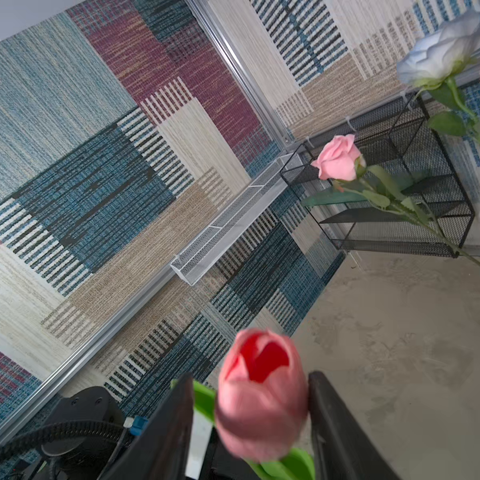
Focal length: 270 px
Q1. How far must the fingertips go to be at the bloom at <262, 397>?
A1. 1.1 centimetres.

